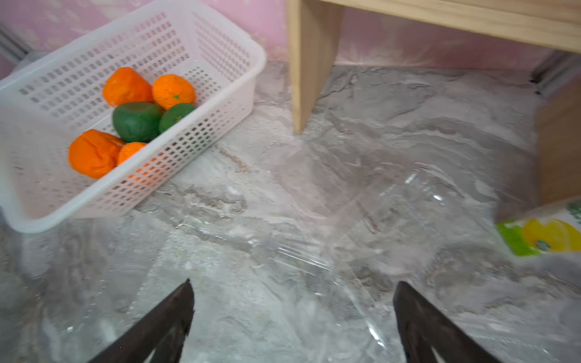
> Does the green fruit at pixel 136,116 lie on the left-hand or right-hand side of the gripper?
left
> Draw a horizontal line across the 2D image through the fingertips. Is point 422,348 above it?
no
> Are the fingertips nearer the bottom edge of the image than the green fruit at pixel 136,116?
yes
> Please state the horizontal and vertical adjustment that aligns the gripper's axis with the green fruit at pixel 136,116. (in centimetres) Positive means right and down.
-23.3, -2.8
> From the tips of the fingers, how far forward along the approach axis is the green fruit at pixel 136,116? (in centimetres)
24.6
